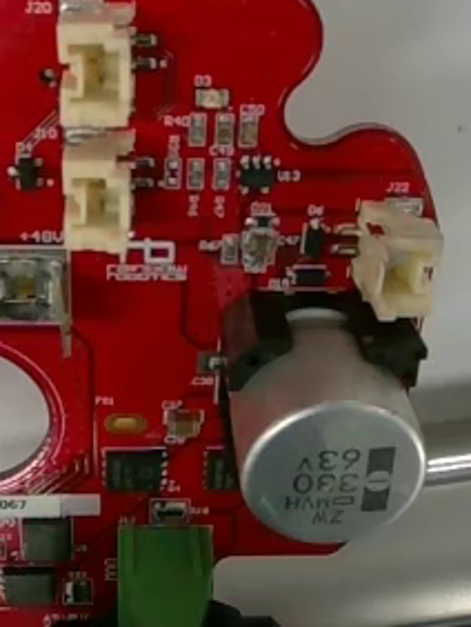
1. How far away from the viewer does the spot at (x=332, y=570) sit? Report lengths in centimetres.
14.2 cm
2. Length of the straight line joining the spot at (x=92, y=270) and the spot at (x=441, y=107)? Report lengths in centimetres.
5.6 cm
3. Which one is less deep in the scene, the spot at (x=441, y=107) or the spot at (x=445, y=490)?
the spot at (x=441, y=107)
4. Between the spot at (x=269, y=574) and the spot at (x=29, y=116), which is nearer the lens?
the spot at (x=29, y=116)
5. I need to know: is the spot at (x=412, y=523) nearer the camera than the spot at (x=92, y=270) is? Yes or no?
no
